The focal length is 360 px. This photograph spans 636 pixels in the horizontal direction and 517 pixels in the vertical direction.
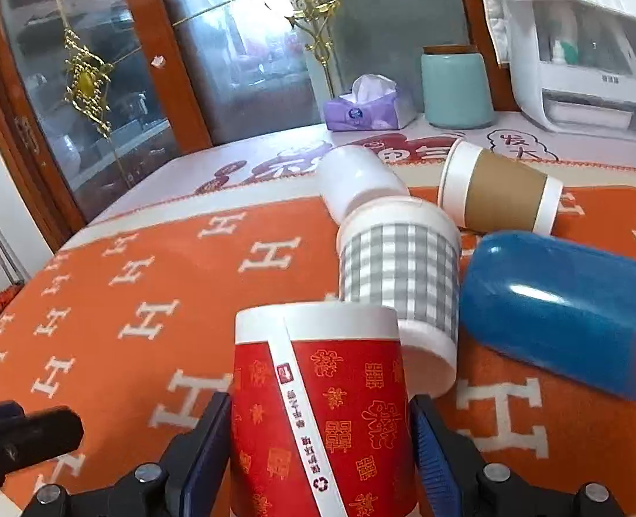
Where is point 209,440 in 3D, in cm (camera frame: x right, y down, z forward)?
(-3.0, 4.8, 8.5)

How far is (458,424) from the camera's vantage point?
0.153 metres

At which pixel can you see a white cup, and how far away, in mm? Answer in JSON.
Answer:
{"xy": [358, 178], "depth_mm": 292}

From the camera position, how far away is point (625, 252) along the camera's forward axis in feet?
0.720

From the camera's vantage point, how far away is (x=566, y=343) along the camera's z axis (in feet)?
0.447

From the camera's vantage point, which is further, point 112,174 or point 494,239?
point 112,174

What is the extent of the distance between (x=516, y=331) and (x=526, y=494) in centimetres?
10.8

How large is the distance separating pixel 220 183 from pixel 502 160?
16.97 inches

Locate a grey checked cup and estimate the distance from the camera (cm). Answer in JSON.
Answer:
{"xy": [402, 277], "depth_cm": 16.0}

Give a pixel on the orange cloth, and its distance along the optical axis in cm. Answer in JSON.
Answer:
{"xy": [165, 289], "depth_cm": 32.6}

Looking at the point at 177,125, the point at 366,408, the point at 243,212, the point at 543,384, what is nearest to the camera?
the point at 366,408

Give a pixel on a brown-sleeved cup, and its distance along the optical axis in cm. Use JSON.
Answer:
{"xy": [502, 195], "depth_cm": 23.3}

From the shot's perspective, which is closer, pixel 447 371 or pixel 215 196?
pixel 447 371

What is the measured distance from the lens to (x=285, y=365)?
0.092 meters

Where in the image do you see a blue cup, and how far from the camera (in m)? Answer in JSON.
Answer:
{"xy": [563, 307], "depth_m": 0.138}

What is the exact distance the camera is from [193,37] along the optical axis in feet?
2.311

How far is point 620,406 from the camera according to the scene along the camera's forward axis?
128 millimetres

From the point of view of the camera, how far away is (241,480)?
0.283 feet

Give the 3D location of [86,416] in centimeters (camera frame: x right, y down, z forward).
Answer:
(-17.7, 11.1, 21.0)

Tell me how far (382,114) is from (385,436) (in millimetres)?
585

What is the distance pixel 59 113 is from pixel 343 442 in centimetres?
136.0

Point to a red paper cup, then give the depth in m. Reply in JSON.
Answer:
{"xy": [323, 441], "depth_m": 0.082}

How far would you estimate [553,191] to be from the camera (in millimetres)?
215
